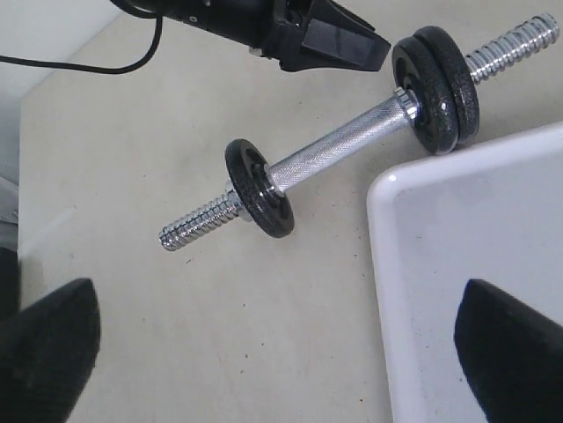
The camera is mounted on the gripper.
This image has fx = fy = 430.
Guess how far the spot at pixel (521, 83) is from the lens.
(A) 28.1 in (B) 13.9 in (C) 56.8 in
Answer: (B)
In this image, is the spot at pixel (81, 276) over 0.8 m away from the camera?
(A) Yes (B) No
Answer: (B)
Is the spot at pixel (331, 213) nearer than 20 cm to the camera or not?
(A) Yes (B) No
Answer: (B)
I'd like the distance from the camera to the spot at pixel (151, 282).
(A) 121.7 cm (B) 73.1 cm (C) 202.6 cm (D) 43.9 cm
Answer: (D)
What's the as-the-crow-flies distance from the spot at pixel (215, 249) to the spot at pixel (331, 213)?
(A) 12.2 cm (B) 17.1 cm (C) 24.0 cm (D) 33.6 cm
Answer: (A)
